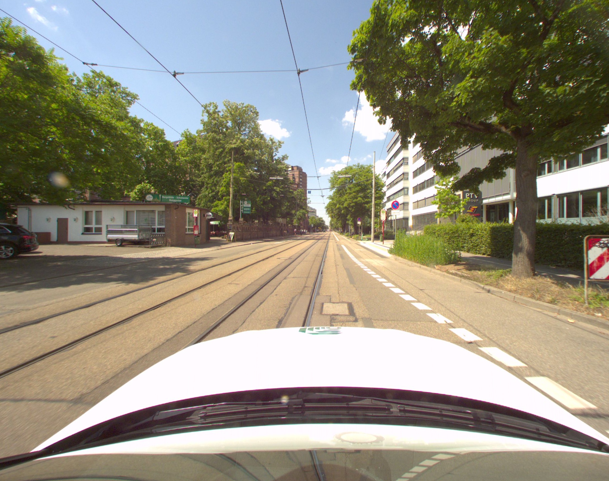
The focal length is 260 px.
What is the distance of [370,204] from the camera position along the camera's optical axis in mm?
37254

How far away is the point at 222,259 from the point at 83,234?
618 inches

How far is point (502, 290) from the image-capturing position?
20.7 ft

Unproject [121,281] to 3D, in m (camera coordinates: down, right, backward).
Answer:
(1.19, -5.45, -8.17)

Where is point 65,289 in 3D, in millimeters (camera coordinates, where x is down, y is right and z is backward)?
(1238, -6255, -7253)

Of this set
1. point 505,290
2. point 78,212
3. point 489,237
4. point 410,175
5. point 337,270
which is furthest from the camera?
point 410,175

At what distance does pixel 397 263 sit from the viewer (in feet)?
41.6

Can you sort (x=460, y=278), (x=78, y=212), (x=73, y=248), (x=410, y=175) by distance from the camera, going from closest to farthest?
(x=460, y=278) < (x=73, y=248) < (x=78, y=212) < (x=410, y=175)

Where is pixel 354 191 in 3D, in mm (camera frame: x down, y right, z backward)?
(-7240, 7591, -38396)

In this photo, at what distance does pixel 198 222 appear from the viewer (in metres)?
25.7

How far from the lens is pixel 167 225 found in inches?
825

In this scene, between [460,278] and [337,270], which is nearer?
[460,278]

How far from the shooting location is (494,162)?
9.57m

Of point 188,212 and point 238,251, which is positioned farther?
point 188,212

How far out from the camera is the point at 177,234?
864 inches

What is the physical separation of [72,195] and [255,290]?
42.1 ft

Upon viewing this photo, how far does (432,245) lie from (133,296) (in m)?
11.3

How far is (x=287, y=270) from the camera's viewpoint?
9.87 metres

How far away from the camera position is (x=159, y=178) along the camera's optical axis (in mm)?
49194

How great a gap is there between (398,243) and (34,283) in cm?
1516

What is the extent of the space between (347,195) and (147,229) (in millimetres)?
27654

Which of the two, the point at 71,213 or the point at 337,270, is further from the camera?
the point at 71,213

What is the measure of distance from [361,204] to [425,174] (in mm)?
15794
